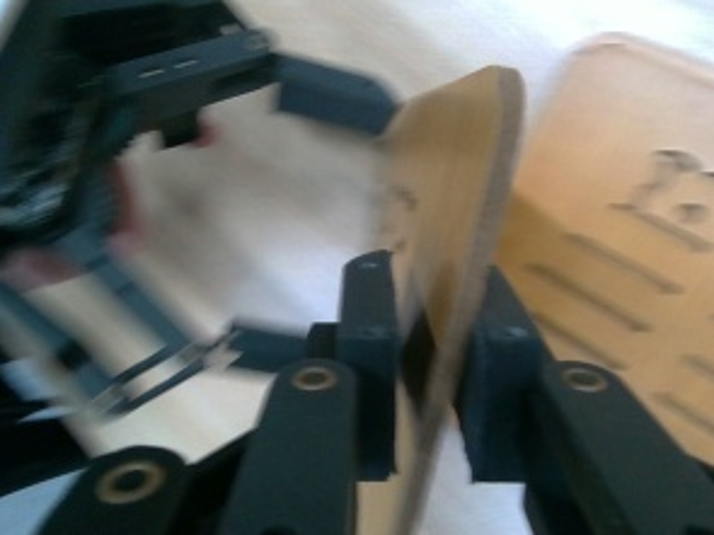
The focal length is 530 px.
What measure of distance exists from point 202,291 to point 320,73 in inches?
5.55

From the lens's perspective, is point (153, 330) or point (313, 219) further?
point (313, 219)

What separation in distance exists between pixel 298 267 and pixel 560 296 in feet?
0.372

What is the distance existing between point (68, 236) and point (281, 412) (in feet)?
0.337

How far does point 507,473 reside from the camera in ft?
0.255

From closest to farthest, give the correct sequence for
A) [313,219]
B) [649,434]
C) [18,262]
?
1. [649,434]
2. [18,262]
3. [313,219]

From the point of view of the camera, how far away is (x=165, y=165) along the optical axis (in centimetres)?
26.9

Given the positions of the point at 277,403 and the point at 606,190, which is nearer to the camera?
the point at 277,403

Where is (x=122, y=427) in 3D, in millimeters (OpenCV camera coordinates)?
(-139, 95, 316)

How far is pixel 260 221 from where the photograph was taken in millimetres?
245

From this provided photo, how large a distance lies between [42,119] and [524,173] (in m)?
0.145

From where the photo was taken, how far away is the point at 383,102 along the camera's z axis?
169mm

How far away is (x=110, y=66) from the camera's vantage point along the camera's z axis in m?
0.155

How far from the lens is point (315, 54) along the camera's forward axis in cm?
22.1

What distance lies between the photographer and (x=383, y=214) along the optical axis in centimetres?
19.9

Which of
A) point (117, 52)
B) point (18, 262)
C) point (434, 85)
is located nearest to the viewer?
point (18, 262)

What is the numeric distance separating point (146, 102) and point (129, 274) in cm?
5.2

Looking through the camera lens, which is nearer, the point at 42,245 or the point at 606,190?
the point at 42,245

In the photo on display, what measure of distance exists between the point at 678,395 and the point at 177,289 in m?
0.227

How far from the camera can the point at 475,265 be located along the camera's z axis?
0.252ft

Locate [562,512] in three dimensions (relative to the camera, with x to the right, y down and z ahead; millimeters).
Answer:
(26, 31, 65)

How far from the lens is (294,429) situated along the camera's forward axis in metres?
0.062

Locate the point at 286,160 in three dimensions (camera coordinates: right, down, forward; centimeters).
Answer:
(-3.1, -4.7, 23.4)
